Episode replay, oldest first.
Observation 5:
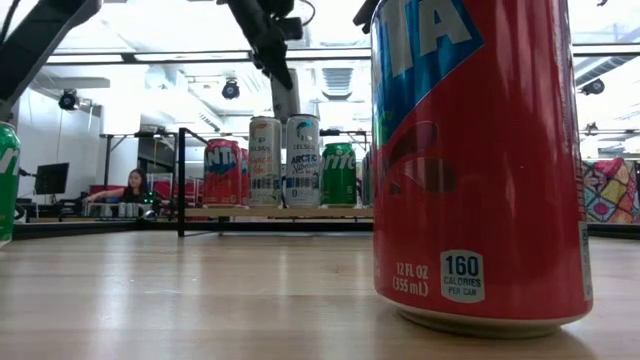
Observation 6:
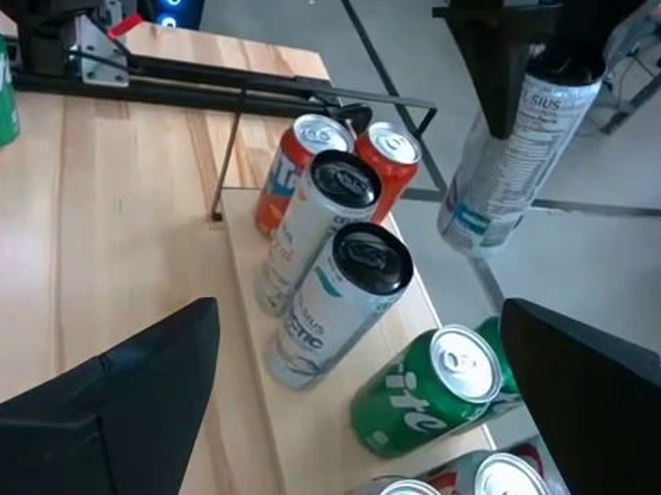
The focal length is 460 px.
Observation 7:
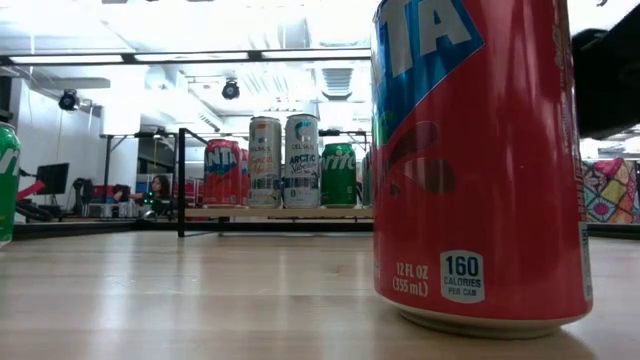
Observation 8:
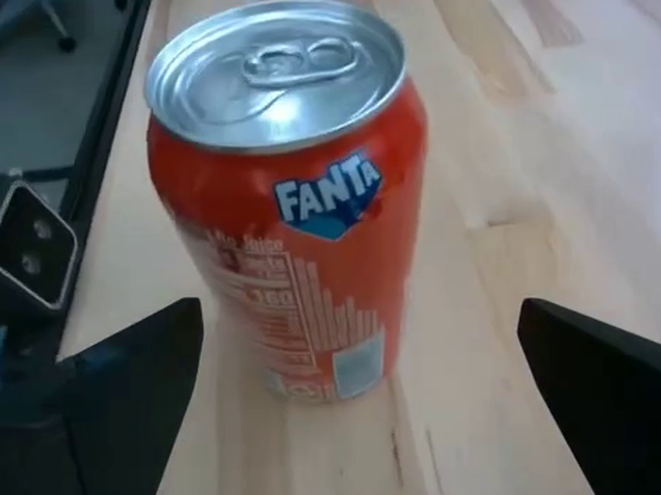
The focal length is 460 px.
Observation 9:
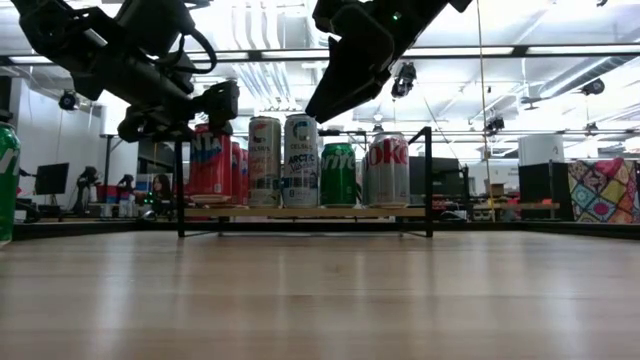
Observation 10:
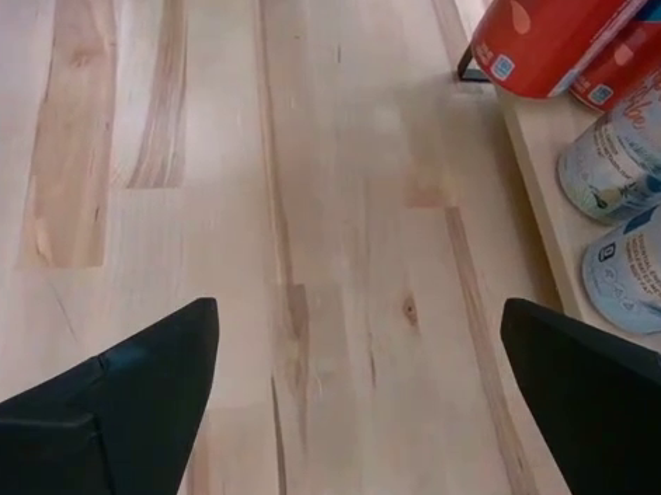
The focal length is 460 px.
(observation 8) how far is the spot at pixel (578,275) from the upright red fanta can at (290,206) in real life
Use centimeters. 16.1 cm.
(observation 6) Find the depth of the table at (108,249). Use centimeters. 43.8 cm.
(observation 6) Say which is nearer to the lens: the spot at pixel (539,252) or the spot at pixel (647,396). The spot at pixel (647,396).
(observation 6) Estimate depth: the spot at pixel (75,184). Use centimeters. 46.6 cm.
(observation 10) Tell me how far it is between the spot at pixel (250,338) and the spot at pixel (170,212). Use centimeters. 8.8 cm.
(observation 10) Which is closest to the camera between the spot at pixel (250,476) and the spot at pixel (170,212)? The spot at pixel (250,476).
